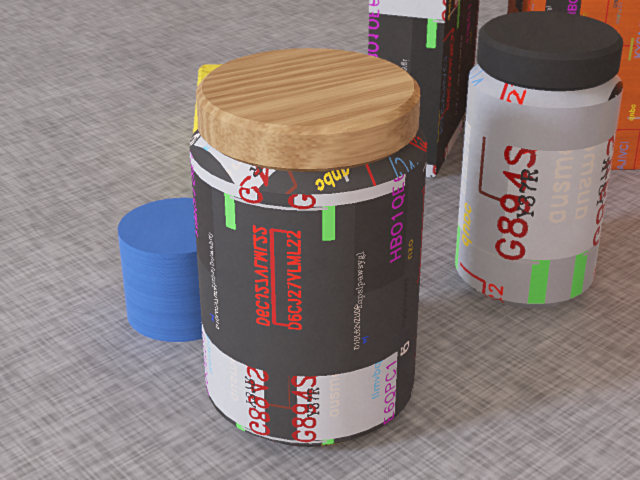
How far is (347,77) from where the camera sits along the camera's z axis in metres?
0.337

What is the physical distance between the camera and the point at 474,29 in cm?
59.1

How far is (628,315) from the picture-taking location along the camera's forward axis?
43.6 cm

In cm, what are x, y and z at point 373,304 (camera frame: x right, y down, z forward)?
(1.7, 2.1, 33.5)

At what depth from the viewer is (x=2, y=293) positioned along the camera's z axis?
45.1 centimetres

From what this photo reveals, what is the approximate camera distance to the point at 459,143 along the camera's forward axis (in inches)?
23.16

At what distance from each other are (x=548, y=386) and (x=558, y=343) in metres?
0.030

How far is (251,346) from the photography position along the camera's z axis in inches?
13.44

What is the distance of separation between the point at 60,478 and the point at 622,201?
0.316m

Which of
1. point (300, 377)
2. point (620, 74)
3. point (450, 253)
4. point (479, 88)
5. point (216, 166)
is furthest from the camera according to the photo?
point (620, 74)

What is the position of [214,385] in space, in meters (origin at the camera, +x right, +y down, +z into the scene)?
(-0.038, 0.052, 0.367)

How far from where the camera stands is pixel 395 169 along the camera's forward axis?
0.319 m

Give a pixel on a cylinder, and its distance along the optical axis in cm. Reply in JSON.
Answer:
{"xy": [161, 270], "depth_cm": 40.3}

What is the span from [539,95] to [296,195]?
12.9cm

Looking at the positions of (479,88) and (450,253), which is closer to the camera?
(479,88)

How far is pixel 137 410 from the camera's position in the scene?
38.2 cm

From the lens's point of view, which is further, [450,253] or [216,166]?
[450,253]

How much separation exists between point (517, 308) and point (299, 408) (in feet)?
0.435
